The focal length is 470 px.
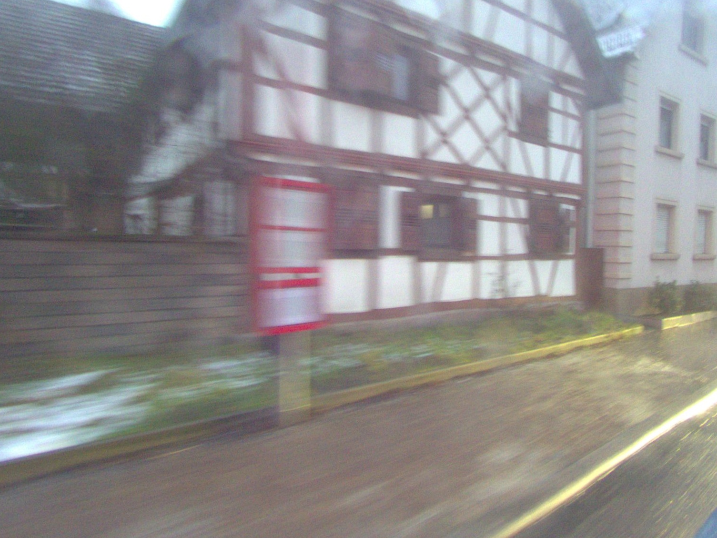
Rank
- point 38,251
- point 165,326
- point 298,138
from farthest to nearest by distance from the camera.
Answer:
point 165,326, point 38,251, point 298,138

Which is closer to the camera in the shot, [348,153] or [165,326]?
[165,326]

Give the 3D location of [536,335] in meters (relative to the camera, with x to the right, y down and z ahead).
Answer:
(2.82, 1.01, 7.48)

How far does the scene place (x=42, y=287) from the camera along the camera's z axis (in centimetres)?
508

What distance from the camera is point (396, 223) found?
7.60m

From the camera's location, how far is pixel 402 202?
755cm

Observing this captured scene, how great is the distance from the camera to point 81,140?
5.90m

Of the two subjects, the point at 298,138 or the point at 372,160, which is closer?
the point at 298,138

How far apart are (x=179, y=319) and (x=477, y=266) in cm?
522

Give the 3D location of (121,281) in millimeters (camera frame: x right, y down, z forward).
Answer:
(-2718, 135, 5469)

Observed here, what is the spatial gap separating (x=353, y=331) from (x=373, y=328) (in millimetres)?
325

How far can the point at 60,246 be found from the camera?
5.14 meters

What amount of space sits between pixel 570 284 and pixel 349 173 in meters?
6.09

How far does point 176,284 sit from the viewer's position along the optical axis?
5788 millimetres

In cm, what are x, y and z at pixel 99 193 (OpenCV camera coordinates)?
(-360, -102, 661)

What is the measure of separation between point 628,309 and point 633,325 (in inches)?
86.5

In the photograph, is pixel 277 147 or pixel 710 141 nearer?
pixel 277 147

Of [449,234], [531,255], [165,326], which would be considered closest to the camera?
[165,326]

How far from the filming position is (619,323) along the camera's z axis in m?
9.55

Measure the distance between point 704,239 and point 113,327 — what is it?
52.0 feet

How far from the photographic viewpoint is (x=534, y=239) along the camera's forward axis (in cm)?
949

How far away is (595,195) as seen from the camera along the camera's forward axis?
11534 mm

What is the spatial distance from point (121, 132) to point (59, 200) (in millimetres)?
1133
